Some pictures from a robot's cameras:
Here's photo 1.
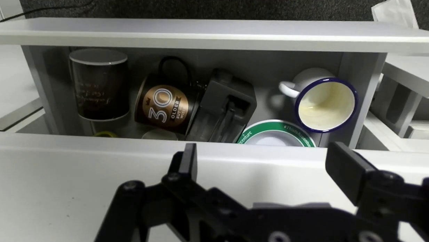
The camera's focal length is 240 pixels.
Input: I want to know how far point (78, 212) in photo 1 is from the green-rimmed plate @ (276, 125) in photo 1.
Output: Approximately 34.3 cm
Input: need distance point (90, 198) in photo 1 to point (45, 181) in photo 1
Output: Approximately 6.2 cm
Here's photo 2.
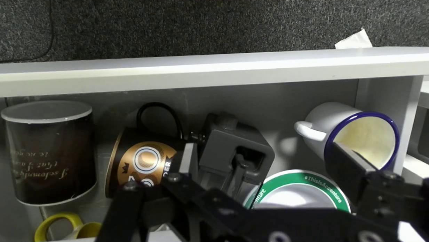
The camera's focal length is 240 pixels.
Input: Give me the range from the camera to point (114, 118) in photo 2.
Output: Approximately 32.2 cm
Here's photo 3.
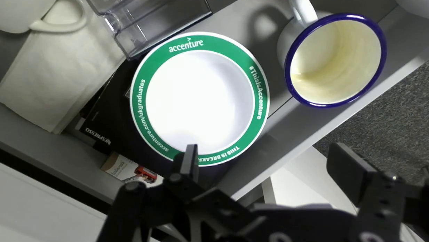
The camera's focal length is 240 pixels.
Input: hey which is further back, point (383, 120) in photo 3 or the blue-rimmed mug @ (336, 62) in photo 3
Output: Point (383, 120) in photo 3
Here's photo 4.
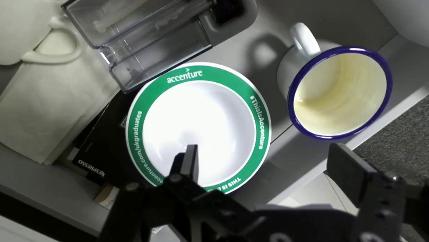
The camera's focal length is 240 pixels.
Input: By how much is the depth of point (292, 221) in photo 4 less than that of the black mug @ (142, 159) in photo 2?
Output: 18.3 cm
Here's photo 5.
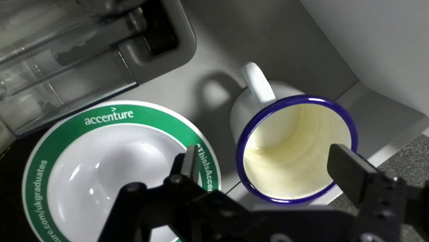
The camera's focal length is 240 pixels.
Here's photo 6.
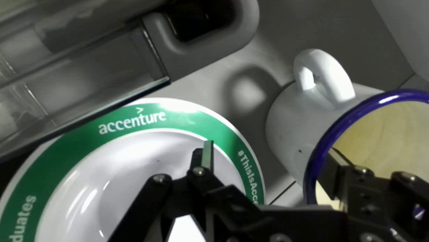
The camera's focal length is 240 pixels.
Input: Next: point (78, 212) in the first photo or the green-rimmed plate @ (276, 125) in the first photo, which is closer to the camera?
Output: Point (78, 212) in the first photo
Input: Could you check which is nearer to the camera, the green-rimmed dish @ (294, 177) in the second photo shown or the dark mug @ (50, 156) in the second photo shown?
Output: The dark mug
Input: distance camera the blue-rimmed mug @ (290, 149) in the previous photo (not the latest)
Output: Approximately 24.7 cm
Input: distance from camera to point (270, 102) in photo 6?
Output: Approximately 19.2 cm
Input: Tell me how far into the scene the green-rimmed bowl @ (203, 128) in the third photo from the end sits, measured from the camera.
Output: Approximately 28.6 cm
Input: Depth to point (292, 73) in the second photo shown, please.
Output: Approximately 19.6 cm
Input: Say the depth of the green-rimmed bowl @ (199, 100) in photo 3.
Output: Approximately 29.6 cm
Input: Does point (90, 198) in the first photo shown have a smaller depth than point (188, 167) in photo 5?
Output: No
